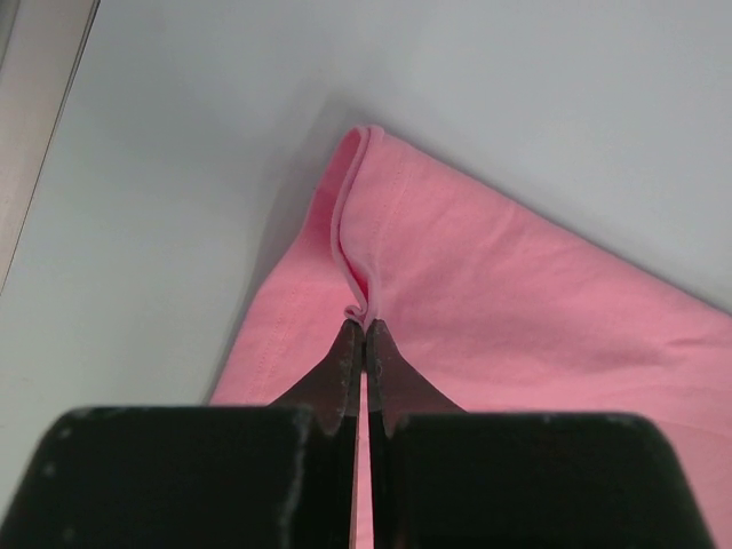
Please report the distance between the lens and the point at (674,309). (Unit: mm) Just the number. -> 258
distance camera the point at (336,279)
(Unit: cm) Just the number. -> 19.9
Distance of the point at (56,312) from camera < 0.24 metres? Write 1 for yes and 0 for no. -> 1
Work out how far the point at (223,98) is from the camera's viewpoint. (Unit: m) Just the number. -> 0.168
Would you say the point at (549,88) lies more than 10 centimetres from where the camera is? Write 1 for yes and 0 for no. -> 1
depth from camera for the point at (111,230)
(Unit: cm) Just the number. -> 17.3
